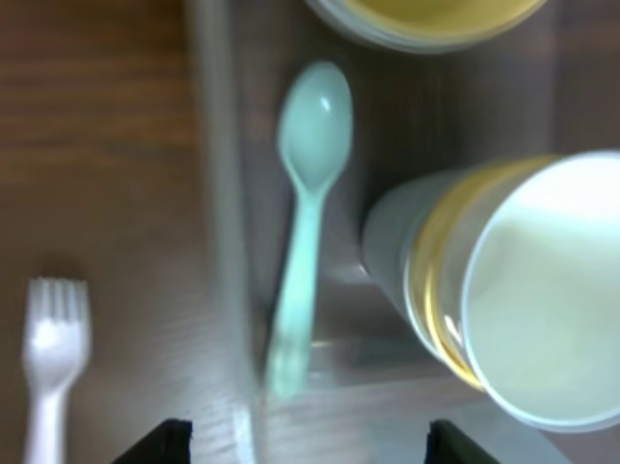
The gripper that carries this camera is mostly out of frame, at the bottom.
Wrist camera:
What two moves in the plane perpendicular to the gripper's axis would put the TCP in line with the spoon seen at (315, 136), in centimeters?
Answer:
0.8 right, then 2.9 up
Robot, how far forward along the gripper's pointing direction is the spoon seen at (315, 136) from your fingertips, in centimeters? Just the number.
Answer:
15.9
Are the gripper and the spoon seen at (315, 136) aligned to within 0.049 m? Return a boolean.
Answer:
true
